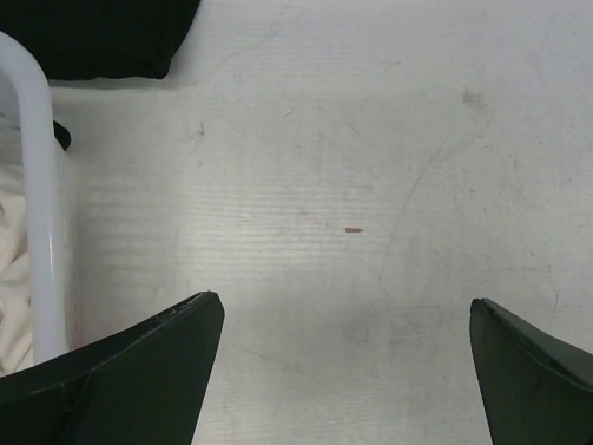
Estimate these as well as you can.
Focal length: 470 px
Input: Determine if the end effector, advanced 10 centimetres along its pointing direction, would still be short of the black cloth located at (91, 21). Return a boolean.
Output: true
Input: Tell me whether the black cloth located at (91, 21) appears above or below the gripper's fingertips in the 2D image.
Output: In the 2D image, the black cloth located at (91, 21) is above the gripper's fingertips.
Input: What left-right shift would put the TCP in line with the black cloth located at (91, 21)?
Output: 15.3 centimetres left to line up with the black cloth located at (91, 21).
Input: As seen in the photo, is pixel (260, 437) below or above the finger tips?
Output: Pixel (260, 437) appears below the finger tips in the photo.
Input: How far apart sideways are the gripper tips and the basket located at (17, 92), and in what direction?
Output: 14.8 centimetres left, more or less.
